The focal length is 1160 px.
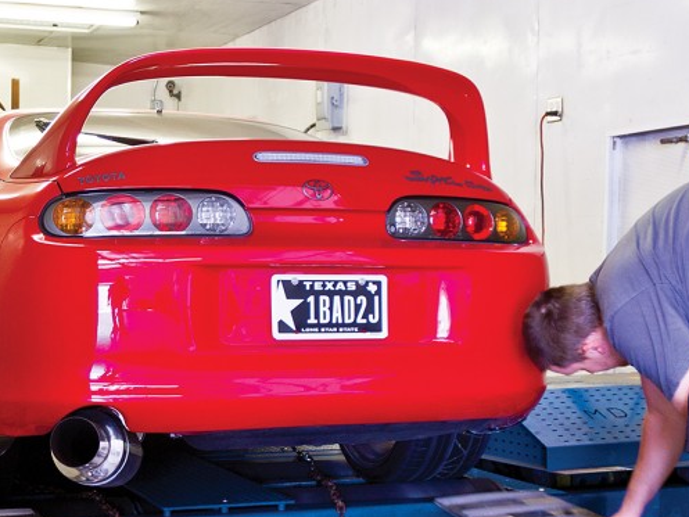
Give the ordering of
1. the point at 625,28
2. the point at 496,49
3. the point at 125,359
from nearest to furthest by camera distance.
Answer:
the point at 125,359, the point at 625,28, the point at 496,49

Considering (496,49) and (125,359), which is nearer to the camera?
(125,359)

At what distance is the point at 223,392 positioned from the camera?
8.99ft

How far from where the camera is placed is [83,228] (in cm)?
269

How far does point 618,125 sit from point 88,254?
5.29m

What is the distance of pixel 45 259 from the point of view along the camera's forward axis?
2.67 m

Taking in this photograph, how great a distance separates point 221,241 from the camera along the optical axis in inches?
108

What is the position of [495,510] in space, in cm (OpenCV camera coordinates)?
(48, 80, 365)

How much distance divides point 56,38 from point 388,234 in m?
11.6

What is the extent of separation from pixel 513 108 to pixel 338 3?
3.44 metres

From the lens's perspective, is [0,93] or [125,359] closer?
[125,359]

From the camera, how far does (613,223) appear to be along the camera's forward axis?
7.51 meters

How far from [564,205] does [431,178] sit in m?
5.04

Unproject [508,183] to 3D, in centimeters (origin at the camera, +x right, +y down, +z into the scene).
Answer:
(120, -55, 875)

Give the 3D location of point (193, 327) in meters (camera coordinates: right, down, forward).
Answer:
(-0.36, 0.16, 2.72)

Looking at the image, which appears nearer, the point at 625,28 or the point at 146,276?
the point at 146,276

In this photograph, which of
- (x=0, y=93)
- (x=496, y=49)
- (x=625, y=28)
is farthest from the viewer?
(x=0, y=93)

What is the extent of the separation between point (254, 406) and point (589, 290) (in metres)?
0.89

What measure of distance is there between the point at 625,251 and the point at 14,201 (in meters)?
1.49

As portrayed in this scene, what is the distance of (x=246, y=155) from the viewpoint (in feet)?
9.56

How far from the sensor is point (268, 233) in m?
2.81

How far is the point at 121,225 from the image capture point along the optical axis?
2.71 metres

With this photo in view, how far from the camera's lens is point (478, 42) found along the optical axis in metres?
9.00
